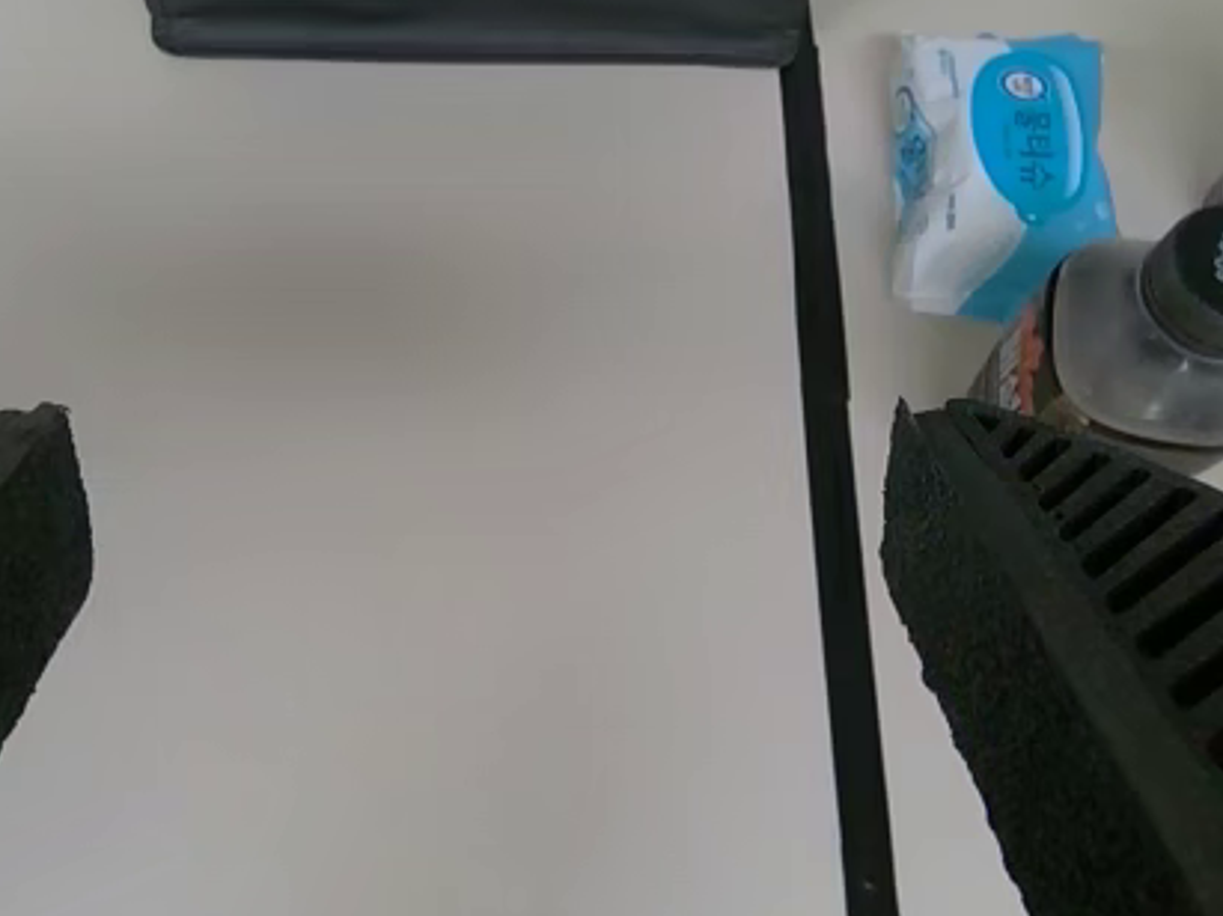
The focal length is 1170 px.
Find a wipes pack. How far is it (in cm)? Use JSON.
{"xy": [1001, 185], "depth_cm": 45.6}
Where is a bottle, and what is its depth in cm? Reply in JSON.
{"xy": [1141, 349], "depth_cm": 33.5}
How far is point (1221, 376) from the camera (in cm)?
33.0
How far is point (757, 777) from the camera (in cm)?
41.2
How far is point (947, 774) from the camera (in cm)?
41.4
